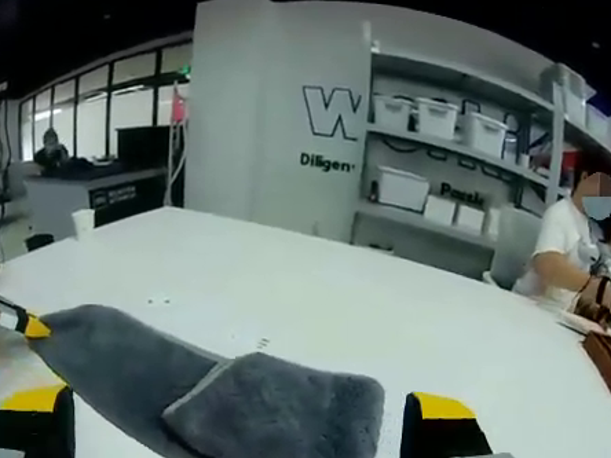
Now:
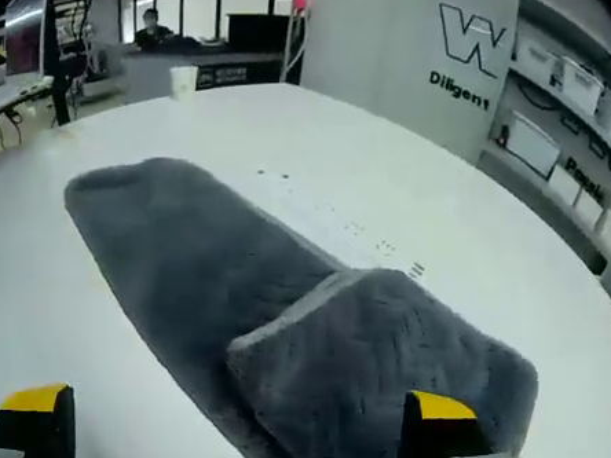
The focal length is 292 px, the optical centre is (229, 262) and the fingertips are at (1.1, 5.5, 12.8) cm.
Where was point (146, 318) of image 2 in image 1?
[110, 409]
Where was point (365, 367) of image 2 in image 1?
[243, 408]
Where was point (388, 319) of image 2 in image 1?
[253, 381]
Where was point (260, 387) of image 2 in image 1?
[187, 430]
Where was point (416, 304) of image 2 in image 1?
[271, 368]
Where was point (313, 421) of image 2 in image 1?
[220, 440]
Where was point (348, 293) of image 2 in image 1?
[226, 373]
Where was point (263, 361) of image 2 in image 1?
[184, 417]
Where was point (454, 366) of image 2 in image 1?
[306, 396]
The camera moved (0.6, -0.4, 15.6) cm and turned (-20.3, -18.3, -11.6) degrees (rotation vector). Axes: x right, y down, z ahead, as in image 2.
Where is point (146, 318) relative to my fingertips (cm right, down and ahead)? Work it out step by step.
Same point in image 1: (110, 409)
Lens distortion: too large to triangulate
Depth: about 20.4 cm
Right of the camera: about -6.0 cm
Down from the camera: about 4.1 cm
From the fingertips = (right, down, depth) - fingertips = (-6.0, 4.1, 20.4) - (1.1, 5.5, 12.8) = (-7.1, -1.4, 7.6) cm
Between the fingers? no
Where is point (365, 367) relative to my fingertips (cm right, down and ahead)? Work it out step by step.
Same point in image 1: (243, 408)
Lens distortion: too large to triangulate
Depth: about 16.0 cm
Right of the camera: about 8.5 cm
Down from the camera: about 6.6 cm
From the fingertips = (right, down, depth) - fingertips = (8.5, 6.6, 16.0) - (1.1, 5.5, 12.8) = (7.4, 1.1, 3.2) cm
Between the fingers? no
